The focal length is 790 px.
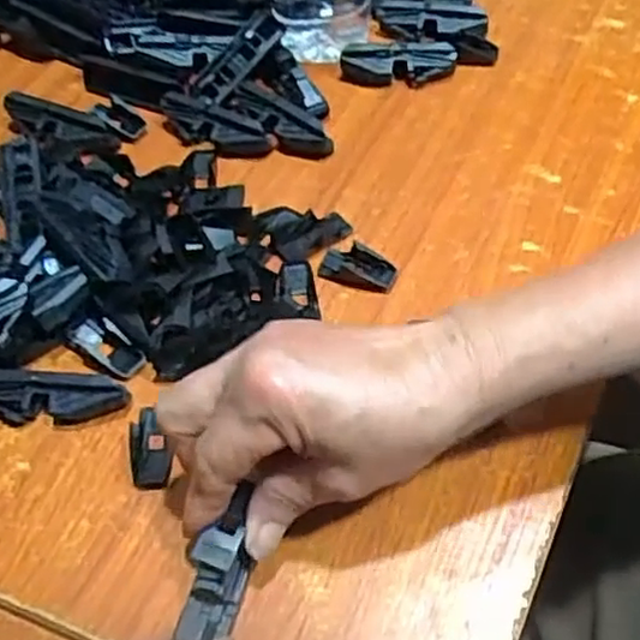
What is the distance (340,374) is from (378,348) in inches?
0.77

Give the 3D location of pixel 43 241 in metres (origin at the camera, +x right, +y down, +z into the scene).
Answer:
(-0.145, -0.040, 0.453)

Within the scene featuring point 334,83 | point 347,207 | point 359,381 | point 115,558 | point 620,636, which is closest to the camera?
point 359,381

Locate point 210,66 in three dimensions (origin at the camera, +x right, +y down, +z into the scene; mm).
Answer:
(-66, -159, 532)

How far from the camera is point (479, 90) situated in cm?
51.7

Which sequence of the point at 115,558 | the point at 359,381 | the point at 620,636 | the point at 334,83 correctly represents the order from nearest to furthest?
the point at 359,381 < the point at 115,558 < the point at 620,636 < the point at 334,83

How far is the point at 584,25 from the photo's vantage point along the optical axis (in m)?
0.549

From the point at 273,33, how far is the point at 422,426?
326 millimetres

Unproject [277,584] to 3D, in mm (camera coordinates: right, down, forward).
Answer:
(-18, 115, 341)

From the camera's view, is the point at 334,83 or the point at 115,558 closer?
the point at 115,558

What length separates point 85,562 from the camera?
360 millimetres

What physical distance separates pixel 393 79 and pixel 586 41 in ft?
0.455

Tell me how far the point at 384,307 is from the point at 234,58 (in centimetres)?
20.6

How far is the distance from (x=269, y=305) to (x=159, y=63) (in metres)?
0.205

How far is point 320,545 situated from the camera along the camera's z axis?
0.346 meters

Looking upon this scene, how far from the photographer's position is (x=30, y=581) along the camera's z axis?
0.357 meters

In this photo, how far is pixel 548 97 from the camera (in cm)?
50.7

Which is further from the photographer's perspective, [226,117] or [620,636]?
[226,117]

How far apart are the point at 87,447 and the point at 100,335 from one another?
0.062m

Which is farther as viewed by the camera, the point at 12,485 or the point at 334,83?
the point at 334,83

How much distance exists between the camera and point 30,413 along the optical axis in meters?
0.405

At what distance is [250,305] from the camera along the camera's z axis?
1.400 feet

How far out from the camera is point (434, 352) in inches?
11.93
